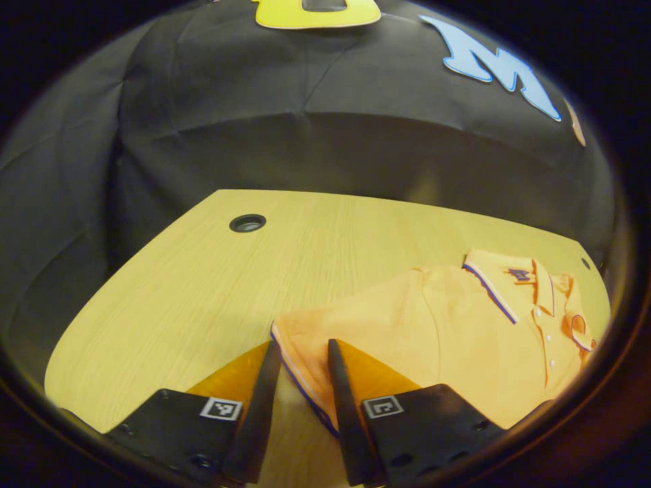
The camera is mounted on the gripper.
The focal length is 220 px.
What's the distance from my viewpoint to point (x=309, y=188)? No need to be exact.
~49 centimeters
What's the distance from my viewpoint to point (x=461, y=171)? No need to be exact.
~39 centimeters
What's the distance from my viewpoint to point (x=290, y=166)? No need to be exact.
~46 centimeters
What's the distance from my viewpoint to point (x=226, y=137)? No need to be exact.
~44 centimeters
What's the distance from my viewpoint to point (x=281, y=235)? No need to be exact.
~28 centimeters
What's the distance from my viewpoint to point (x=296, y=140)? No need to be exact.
~43 centimeters
